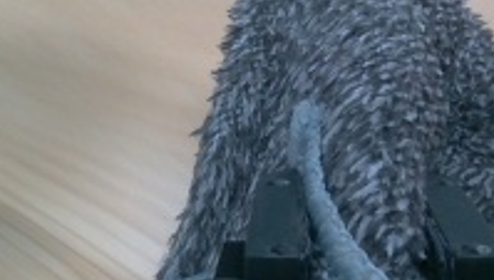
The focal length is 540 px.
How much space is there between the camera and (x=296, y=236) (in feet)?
0.254

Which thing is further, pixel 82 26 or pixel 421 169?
pixel 82 26

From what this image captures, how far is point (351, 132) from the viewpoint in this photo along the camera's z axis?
0.091 m

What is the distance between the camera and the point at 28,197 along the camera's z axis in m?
0.197

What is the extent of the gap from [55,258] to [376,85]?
125 mm

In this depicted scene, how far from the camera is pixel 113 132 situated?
211 millimetres

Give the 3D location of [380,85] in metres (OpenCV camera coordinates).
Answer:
(0.024, -0.010, 0.094)

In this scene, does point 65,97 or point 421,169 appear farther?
point 65,97

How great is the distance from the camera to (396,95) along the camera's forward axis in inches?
3.67

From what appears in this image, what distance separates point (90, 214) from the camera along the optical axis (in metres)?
0.184

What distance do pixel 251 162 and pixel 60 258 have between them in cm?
9.8

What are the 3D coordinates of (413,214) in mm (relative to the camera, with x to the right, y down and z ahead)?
(26, 12, 81)

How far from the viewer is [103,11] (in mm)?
275

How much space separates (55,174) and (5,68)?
0.080 meters

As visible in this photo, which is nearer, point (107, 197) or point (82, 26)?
point (107, 197)

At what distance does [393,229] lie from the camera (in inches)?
3.12

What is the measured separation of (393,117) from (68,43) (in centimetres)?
20.4
